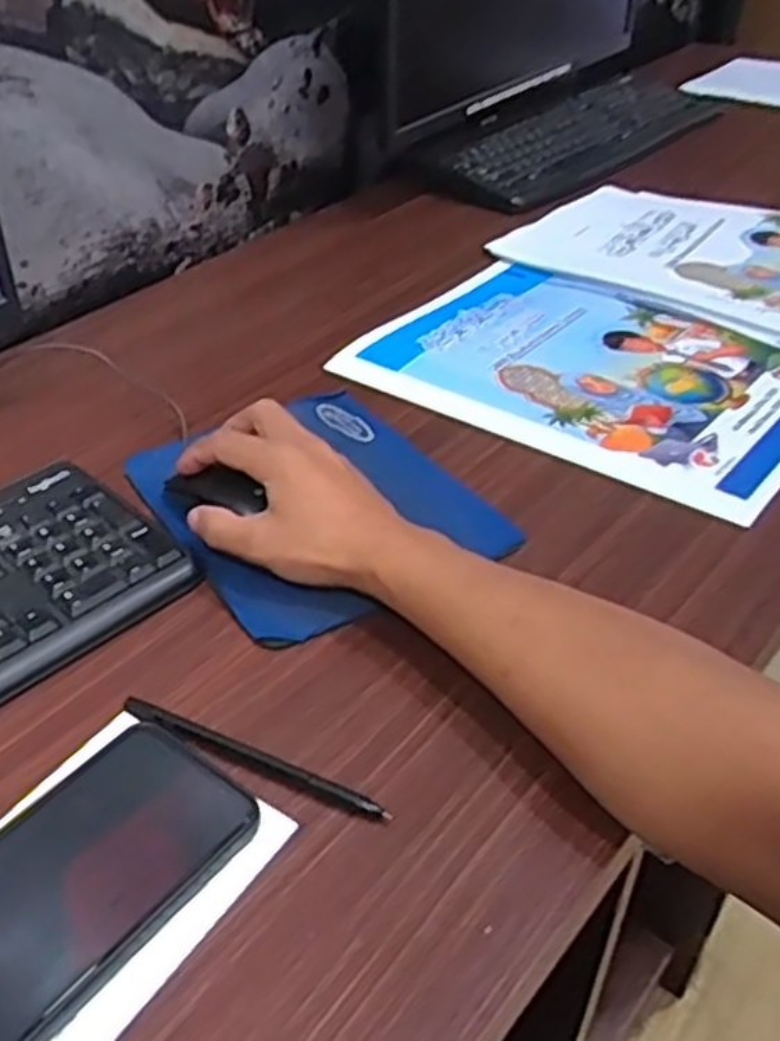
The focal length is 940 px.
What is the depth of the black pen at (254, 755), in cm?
43.3
